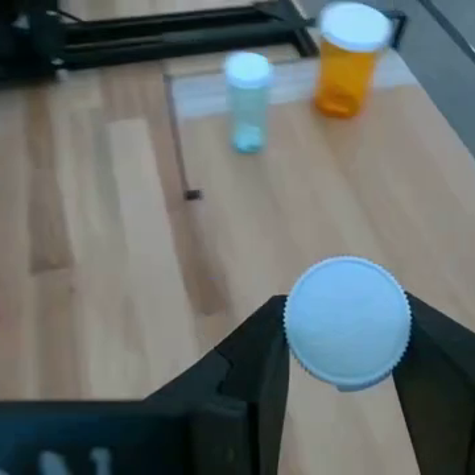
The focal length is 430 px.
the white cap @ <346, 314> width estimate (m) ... 0.025
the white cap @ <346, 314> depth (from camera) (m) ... 0.086
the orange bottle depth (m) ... 0.274
